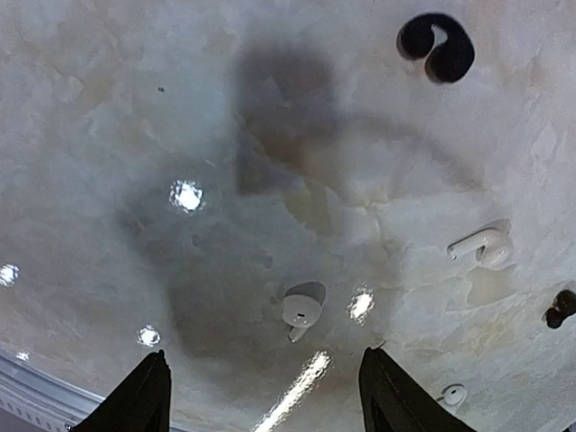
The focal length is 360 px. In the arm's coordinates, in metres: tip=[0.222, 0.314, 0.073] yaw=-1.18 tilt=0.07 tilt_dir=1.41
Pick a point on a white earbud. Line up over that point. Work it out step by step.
White earbud: at (298, 308)
Spot straight below the gripper: (272, 252)
Error right in the picture ≈ 0.012 m
Error up in the picture ≈ -0.033 m
Picture right, in the arm's axes = (cos(yaw), sin(yaw)) = (cos(-1.18), sin(-1.18)) = (0.381, -0.925)
Picture up, in the arm's axes = (-sin(yaw), cos(yaw)) = (0.925, 0.381)
Move = error right × picture right + error up × picture up = 0.012 × (0.381, -0.925) + (-0.033) × (0.925, 0.381) = (-0.026, -0.024) m
Target = tip + move = (0.222, 0.314) + (-0.026, -0.024) = (0.196, 0.290) m
Length of the move = √((-0.026)² + (-0.024)²) = 0.035 m
Lined up to begin with (within 0.02 m)? 0.035 ≥ 0.02, so no
